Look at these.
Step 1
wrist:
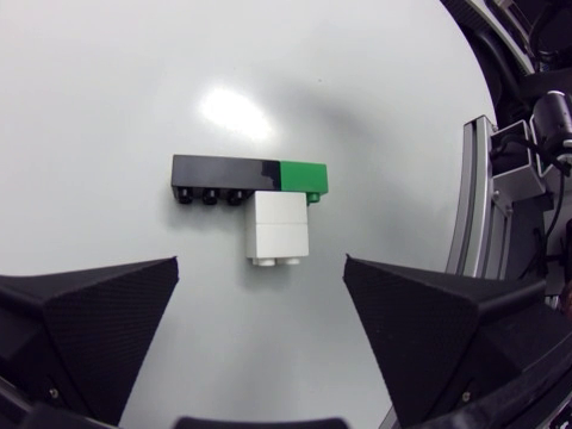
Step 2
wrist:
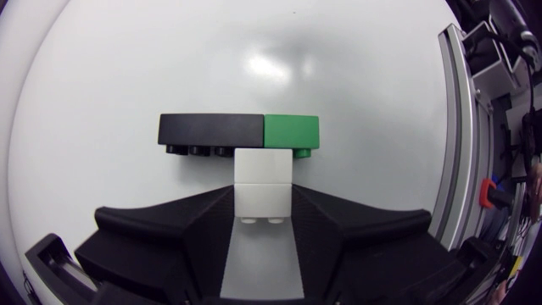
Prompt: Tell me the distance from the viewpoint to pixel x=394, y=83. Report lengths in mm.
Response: 148

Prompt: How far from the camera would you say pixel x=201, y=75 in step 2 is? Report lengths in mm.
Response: 143

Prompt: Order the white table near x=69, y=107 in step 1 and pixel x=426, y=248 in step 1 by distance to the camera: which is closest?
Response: white table near x=69, y=107 in step 1

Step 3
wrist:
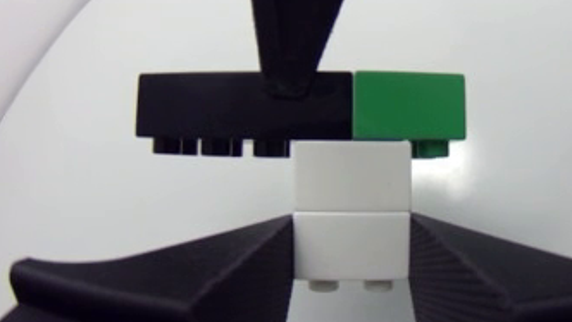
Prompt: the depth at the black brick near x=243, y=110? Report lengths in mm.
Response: 109

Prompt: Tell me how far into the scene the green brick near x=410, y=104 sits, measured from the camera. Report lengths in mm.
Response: 103

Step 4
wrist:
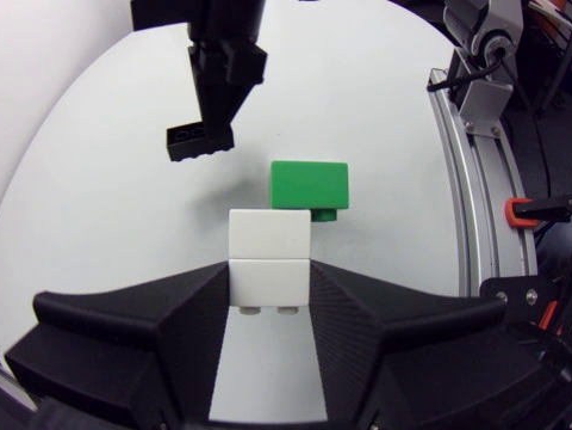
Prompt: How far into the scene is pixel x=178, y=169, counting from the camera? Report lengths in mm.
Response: 313

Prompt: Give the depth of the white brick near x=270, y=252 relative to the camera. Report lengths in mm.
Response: 106

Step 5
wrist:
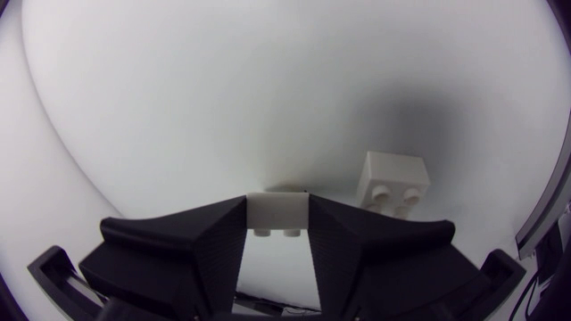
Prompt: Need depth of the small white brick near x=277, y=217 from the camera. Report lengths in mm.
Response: 101

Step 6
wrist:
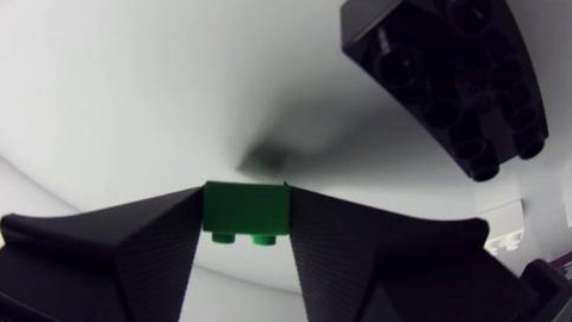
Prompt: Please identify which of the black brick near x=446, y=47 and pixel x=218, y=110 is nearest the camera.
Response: black brick near x=446, y=47

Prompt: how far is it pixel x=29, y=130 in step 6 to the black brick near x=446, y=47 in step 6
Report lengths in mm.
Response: 297

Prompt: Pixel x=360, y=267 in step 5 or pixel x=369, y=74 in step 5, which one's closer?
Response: pixel x=360, y=267 in step 5

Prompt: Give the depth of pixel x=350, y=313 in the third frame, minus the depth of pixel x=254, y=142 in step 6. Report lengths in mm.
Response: 132

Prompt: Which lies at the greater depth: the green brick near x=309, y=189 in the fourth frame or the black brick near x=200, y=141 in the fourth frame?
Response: black brick

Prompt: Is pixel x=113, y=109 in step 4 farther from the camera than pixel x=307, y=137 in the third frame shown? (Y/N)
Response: Y

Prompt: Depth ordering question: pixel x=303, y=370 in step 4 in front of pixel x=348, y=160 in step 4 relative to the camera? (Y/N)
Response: Y

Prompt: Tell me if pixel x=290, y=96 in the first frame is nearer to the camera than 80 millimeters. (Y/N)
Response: N

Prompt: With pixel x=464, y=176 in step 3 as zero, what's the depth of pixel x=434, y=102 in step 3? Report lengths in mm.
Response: -155

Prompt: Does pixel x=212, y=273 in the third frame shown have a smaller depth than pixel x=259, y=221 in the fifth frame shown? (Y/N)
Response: Y

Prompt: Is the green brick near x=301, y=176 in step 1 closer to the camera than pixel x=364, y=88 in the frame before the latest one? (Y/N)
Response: N

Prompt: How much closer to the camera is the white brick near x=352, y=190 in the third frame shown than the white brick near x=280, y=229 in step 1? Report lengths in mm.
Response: 52

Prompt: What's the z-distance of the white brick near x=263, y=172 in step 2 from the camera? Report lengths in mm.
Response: 106

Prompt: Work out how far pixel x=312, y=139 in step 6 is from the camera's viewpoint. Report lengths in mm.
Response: 98

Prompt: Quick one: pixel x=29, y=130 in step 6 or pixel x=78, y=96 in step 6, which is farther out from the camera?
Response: pixel x=29, y=130 in step 6

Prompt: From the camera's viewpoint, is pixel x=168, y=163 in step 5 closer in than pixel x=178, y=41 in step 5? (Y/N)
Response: N

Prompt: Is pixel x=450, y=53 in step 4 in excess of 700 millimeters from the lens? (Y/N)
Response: N

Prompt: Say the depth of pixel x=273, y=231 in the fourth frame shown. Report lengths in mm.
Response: 107

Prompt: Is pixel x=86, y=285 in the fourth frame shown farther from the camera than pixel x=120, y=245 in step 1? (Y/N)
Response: Y

